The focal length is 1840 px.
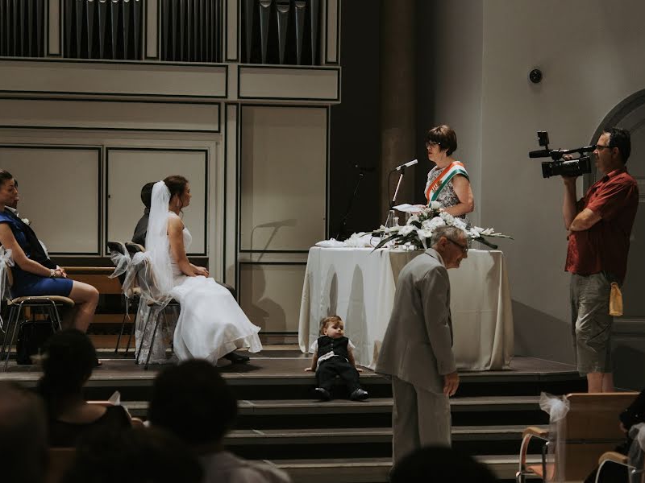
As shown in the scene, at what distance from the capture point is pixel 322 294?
562 inches

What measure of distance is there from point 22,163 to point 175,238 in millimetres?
4117

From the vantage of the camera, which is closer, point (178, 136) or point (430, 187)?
point (430, 187)

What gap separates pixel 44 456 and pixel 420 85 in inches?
653

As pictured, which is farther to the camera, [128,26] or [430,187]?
[128,26]

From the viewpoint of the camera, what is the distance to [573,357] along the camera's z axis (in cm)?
1507

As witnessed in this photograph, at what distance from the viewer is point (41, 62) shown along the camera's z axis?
54.6ft

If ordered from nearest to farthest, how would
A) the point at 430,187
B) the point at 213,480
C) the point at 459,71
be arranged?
the point at 213,480 → the point at 430,187 → the point at 459,71

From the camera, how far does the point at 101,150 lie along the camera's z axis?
17.0 metres

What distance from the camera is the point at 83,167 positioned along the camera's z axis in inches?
667

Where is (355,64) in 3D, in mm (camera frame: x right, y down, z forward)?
(374, -1976, 20500)

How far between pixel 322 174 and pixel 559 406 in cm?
980

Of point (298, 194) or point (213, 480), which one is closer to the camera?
point (213, 480)

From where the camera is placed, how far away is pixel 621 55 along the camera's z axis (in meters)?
15.2

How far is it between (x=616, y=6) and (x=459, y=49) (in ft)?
6.11

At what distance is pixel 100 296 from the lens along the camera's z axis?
16.5m

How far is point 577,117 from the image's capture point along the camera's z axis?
50.1 ft

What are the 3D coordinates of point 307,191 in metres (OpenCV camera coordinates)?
(-0.14, -0.48, 17.53)

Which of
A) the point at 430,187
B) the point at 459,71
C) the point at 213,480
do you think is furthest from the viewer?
the point at 459,71

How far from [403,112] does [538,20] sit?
377 centimetres

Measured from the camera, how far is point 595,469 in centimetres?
773

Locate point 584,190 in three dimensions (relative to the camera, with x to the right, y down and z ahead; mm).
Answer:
(2187, -428, 15352)

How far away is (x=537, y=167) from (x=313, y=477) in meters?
5.44
